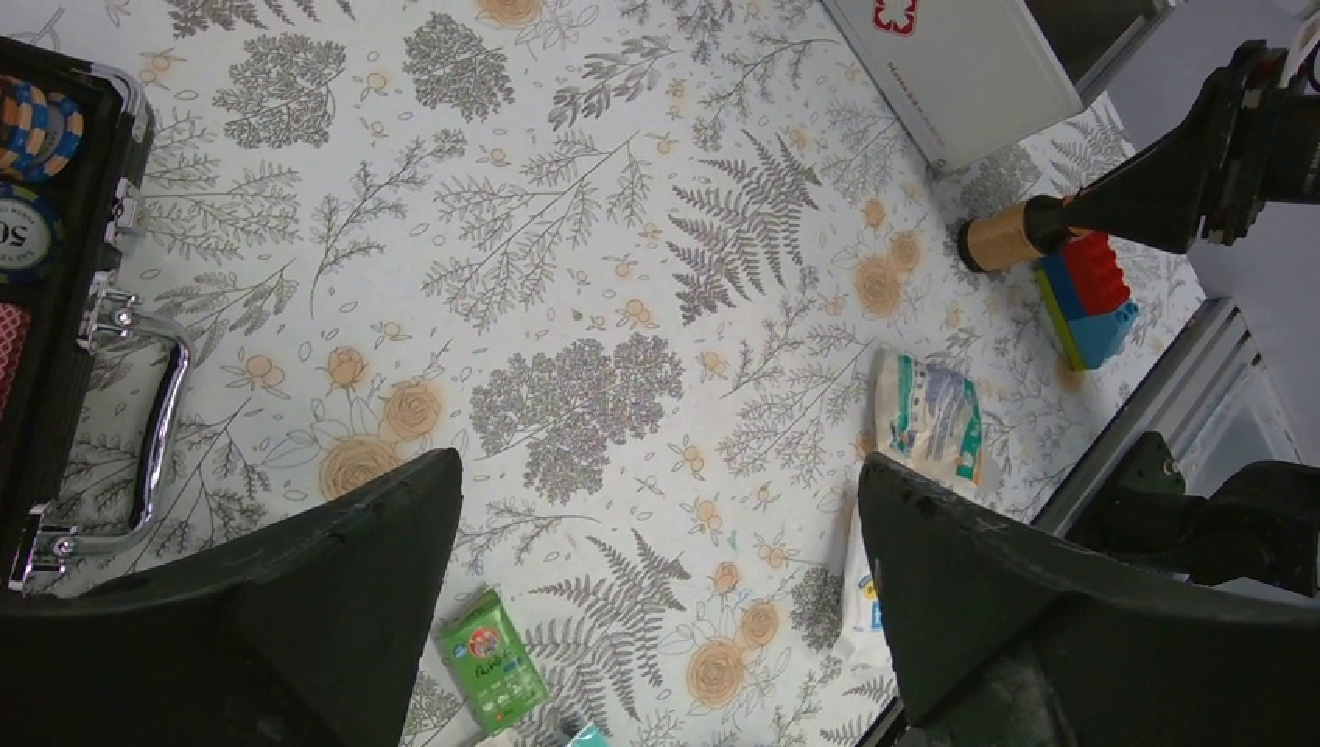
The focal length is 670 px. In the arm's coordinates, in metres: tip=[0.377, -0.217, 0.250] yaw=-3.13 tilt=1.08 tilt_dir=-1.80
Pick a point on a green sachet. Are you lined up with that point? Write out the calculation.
Green sachet: pixel (483, 649)
Going straight down, the gripper lands at: (475, 475)
Error right in the image ≈ 0.006 m
Error up in the image ≈ -0.087 m
Image right, in the arm's axes = (cos(yaw), sin(yaw)) = (cos(-3.13), sin(-3.13)) = (-1.000, -0.012)
Image up, in the arm's axes = (-sin(yaw), cos(yaw)) = (0.012, -1.000)
Move = error right * image right + error up * image up = 0.006 * (-1.000, -0.012) + (-0.087) * (0.012, -1.000) = (-0.007, 0.087) m
Target = tip + move = (0.377, -0.217) + (-0.007, 0.087) = (0.370, -0.130) m
Distance to move = sqrt((-0.007)^2 + 0.087^2) = 0.087 m
Lined up (within 0.02 m)? 0.087 >= 0.02, so no
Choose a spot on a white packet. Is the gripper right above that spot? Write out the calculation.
White packet: pixel (860, 646)
Going straight down, the gripper lands at: (475, 475)
Error right in the image ≈ 0.243 m
Error up in the image ≈ -0.106 m
Image right, in the arm's axes = (cos(yaw), sin(yaw)) = (cos(-3.13), sin(-3.13)) = (-1.000, -0.012)
Image up, in the arm's axes = (-sin(yaw), cos(yaw)) = (0.012, -1.000)
Move = error right * image right + error up * image up = 0.243 * (-1.000, -0.012) + (-0.106) * (0.012, -1.000) = (-0.244, 0.103) m
Target = tip + move = (0.377, -0.217) + (-0.244, 0.103) = (0.133, -0.114) m
Distance to move = sqrt((-0.244)^2 + 0.103^2) = 0.265 m
Lined up (within 0.02 m)? 0.265 >= 0.02, so no
